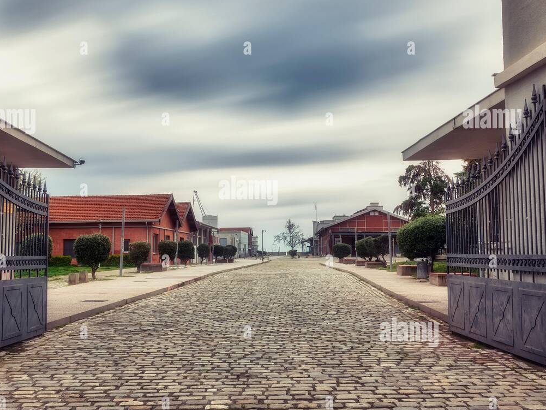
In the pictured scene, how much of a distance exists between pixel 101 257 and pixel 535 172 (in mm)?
19758

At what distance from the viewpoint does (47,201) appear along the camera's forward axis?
946 centimetres

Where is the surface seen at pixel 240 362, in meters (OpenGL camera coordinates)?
(-0.42, -2.05, -6.67)

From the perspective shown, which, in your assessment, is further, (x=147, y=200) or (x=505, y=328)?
(x=147, y=200)

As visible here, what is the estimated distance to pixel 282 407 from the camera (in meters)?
4.70

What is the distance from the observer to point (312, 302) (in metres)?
14.2

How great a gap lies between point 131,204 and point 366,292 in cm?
2902

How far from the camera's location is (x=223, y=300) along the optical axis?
48.5 feet

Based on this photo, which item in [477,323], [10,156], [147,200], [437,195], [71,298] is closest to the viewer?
[477,323]

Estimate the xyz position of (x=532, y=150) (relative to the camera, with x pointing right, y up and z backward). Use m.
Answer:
(3.40, 0.71, -6.96)

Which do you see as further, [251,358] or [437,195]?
[437,195]

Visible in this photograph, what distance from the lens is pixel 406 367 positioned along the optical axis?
645 centimetres

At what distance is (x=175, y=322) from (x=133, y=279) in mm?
13200

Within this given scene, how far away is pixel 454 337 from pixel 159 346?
16.1ft

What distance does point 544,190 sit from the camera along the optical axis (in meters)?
6.63

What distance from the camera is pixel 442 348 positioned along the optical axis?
781 centimetres

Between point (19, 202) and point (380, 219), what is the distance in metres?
68.8

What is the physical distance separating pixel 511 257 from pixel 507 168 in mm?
1270

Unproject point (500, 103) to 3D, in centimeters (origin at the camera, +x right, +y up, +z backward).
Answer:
(366, 163, -855)

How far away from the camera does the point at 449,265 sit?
30.8 feet

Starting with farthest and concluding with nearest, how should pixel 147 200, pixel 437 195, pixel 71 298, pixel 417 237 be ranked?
pixel 437 195 → pixel 147 200 → pixel 417 237 → pixel 71 298

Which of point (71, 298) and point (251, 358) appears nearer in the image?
point (251, 358)

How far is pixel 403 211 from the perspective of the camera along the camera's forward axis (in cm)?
5960
